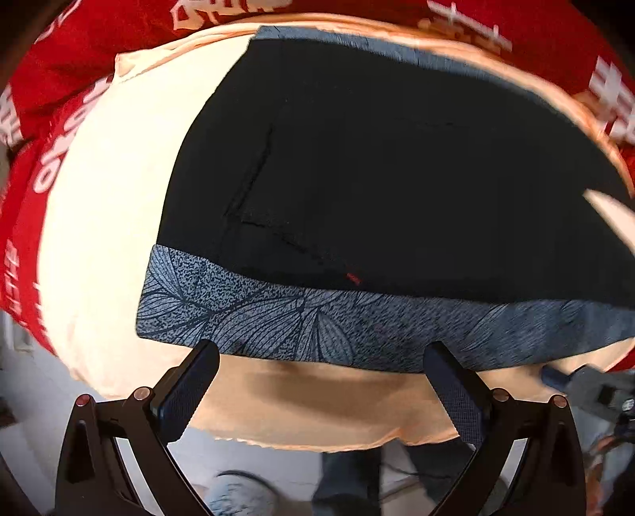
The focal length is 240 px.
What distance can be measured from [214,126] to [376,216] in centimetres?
14.5

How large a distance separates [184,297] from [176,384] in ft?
0.215

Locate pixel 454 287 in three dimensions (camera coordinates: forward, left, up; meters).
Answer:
(0.132, -0.082, -0.011)

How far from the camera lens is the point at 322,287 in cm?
13.5

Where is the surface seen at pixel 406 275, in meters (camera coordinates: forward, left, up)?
(0.134, -0.050, -0.004)

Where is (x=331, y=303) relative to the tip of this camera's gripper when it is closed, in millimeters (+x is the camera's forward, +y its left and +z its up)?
(3, -7, 16)

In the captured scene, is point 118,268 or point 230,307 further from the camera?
point 118,268

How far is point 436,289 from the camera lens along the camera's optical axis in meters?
0.132

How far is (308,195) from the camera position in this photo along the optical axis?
14.6 centimetres

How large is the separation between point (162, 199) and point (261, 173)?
12.8 cm

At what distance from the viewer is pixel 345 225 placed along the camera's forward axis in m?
0.140

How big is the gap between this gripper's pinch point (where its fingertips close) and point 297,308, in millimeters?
18

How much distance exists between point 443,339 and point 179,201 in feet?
0.633

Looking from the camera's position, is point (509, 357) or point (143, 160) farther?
point (143, 160)

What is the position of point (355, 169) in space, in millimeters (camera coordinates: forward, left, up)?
(150, -24, 65)

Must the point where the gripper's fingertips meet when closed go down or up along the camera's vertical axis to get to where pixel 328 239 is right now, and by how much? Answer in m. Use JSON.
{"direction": "up", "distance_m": 0.051}

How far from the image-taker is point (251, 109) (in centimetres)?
16.3

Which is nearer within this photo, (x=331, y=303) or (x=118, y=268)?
(x=331, y=303)

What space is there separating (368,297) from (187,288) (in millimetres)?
106

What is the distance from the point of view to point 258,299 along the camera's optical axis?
0.133 meters

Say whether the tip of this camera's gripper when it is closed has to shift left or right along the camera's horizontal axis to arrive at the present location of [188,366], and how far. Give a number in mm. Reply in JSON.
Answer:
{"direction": "left", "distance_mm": 55}

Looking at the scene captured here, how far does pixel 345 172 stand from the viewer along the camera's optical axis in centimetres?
14.9

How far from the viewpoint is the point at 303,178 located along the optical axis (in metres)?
0.149

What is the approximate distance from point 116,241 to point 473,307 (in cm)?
32.3

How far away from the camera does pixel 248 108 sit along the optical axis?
164 mm
